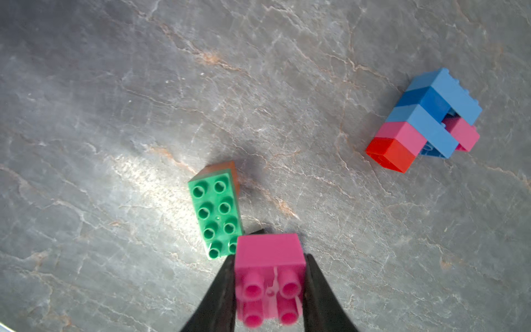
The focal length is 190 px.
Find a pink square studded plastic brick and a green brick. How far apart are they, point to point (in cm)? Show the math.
Pink square studded plastic brick: pixel (270, 263), depth: about 7.7 cm
Green brick: pixel (213, 191), depth: about 14.2 cm
Difference in the image plane: about 4.6 cm
Depth difference = 14.2 - 7.7 = 6.5 cm
Total distance = sqrt(difference in the image plane^2 + depth difference^2) = sqrt(4.6^2 + 6.5^2) = 8.0 cm
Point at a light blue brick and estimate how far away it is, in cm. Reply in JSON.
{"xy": [412, 113], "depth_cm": 18.2}
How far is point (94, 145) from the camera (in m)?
0.18
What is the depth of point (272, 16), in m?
0.18
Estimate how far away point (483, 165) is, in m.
0.23
